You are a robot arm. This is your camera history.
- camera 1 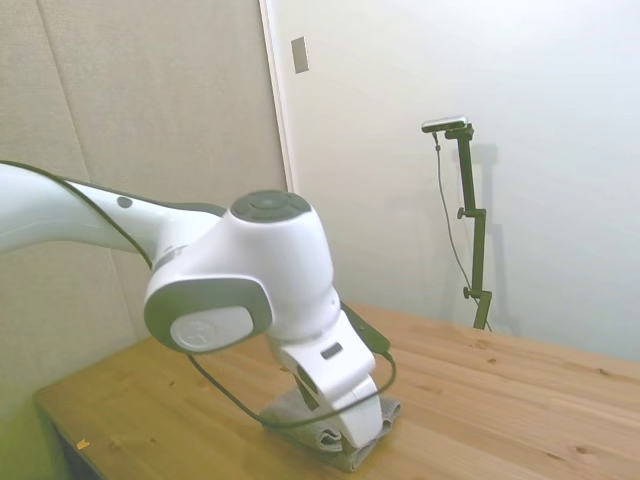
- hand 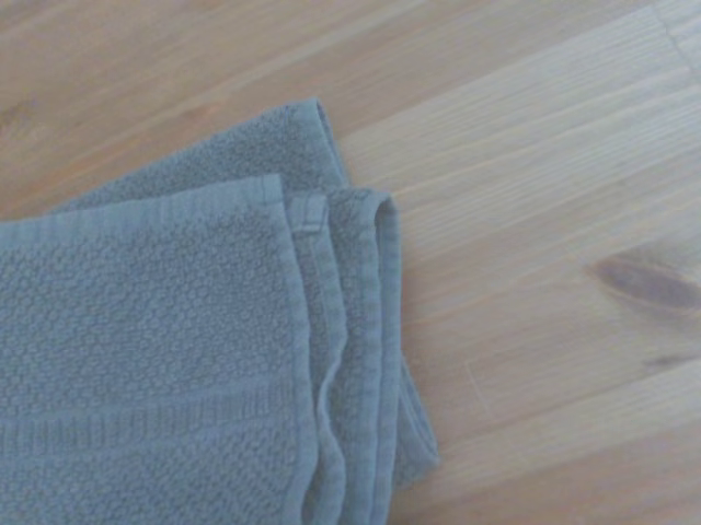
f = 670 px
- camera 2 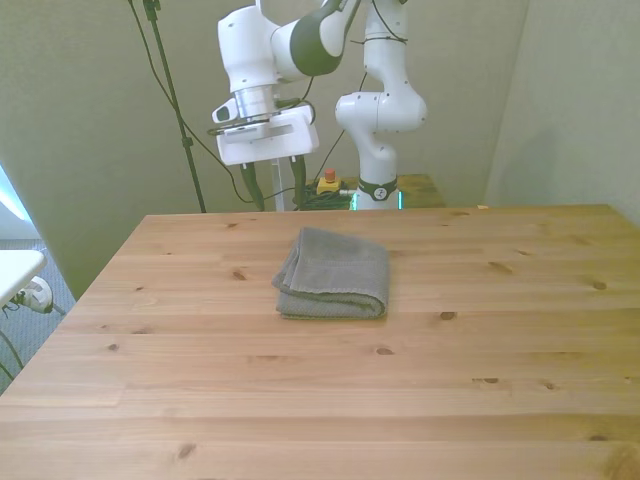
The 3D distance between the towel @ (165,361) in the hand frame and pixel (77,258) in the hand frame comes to six centimetres.
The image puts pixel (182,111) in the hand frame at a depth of thirty-two centimetres.
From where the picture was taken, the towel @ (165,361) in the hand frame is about twenty-six centimetres away.
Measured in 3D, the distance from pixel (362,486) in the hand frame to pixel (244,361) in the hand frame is six centimetres.
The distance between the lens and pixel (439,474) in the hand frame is twenty-five centimetres.
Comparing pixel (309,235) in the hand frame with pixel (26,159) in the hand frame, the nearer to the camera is pixel (309,235) in the hand frame.
